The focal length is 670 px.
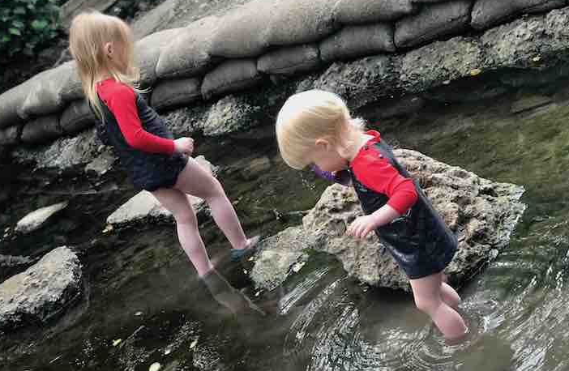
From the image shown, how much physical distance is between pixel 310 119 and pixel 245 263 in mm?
1841

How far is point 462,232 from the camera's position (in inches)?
122

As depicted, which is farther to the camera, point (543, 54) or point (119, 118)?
point (543, 54)

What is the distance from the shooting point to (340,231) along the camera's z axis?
3.45m

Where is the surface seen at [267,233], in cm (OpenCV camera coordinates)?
(-10, 30, 413)

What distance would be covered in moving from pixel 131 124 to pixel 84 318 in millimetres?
1438

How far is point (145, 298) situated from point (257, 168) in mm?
1633

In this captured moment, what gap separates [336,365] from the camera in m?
2.77

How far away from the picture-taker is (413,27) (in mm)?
5563

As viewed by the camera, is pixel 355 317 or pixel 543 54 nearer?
pixel 355 317

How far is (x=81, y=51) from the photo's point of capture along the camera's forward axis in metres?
3.32

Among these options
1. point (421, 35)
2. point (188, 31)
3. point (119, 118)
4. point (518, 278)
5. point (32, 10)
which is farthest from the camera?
point (32, 10)

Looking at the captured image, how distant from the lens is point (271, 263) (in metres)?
3.75

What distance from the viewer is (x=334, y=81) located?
6098 mm

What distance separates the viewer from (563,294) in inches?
102

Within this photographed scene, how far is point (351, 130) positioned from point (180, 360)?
5.22ft

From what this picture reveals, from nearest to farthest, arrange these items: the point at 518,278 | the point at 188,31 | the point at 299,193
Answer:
1. the point at 518,278
2. the point at 299,193
3. the point at 188,31

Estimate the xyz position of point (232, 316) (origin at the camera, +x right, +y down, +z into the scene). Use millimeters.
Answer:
(-274, 685, 3485)

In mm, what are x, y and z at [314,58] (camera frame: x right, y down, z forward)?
(275, -1177, 6192)

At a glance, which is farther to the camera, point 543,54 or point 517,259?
point 543,54

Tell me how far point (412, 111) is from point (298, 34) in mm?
1505

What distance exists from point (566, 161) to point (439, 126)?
1238mm

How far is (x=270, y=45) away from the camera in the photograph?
6.29 meters
